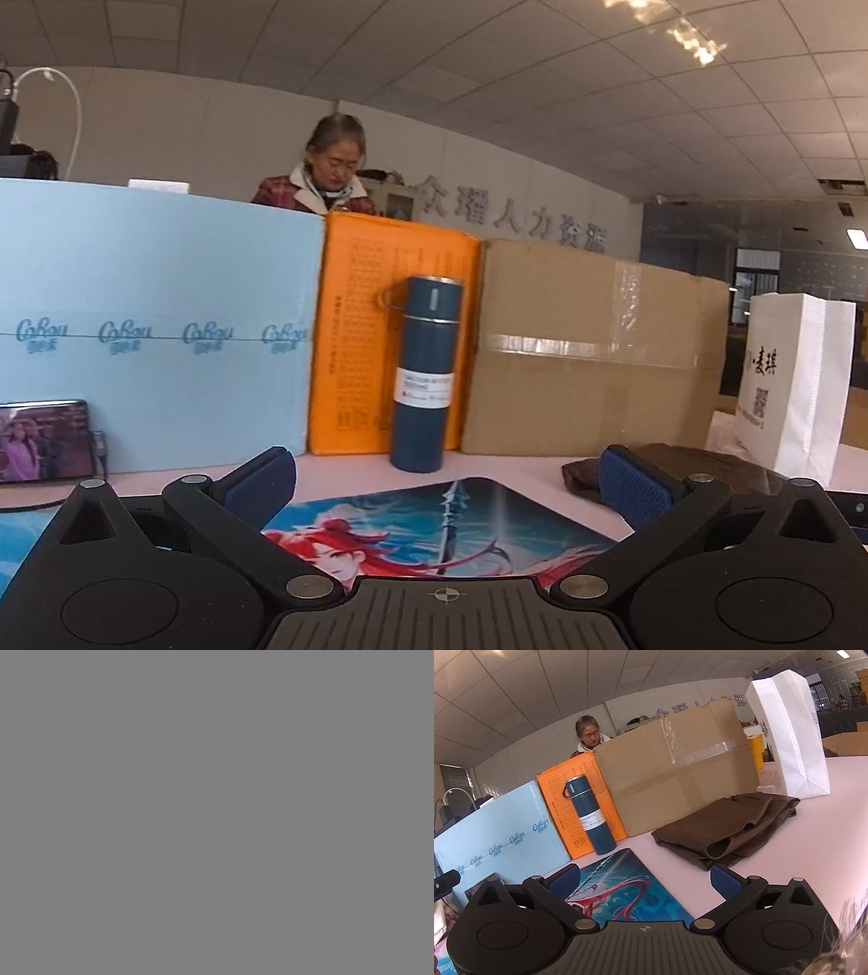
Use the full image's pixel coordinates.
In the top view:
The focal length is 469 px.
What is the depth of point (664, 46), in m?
2.287
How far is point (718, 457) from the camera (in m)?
0.563
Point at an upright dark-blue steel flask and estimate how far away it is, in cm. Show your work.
Location: (426, 375)
Opposite edges: (414, 471), (435, 276)
Span in the image = √((435 − 414)² + (471 − 276)²) = 196 px
Actual span ≈ 22.8 cm
Distance = focal length × actual span ÷ span in the image = 469 × 22.8 ÷ 196 = 54.6 cm
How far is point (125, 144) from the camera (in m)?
2.983
